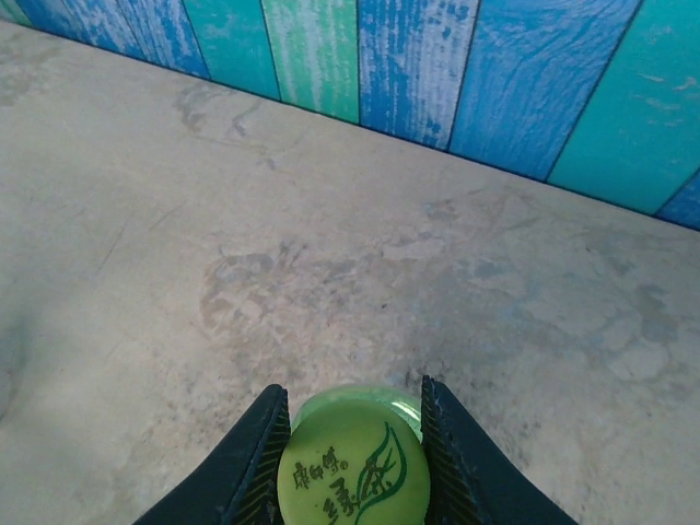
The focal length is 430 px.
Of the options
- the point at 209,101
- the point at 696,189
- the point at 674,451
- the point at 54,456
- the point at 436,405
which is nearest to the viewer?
the point at 436,405

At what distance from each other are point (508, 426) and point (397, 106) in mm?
288

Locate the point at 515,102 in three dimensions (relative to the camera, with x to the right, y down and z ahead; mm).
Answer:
(134, -128, 345)

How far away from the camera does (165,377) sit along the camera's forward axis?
0.319m

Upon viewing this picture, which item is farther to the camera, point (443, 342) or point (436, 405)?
point (443, 342)

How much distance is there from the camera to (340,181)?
392 millimetres

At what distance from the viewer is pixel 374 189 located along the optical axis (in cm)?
38.5

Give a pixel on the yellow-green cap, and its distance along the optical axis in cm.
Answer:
[350, 473], 7.8 cm

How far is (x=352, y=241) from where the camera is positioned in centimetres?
36.2

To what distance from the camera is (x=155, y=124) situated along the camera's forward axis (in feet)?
1.449

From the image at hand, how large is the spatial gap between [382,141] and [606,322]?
24.4 centimetres

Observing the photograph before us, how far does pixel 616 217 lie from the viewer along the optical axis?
1.166ft

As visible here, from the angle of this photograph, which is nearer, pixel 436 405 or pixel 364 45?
pixel 436 405

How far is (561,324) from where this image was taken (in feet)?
1.042

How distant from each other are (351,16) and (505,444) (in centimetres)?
34.4

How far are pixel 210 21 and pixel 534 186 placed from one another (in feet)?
1.143

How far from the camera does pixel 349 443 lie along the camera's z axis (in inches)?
3.20

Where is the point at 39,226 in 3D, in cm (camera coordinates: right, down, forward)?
(-28.6, -3.1, 39.1)
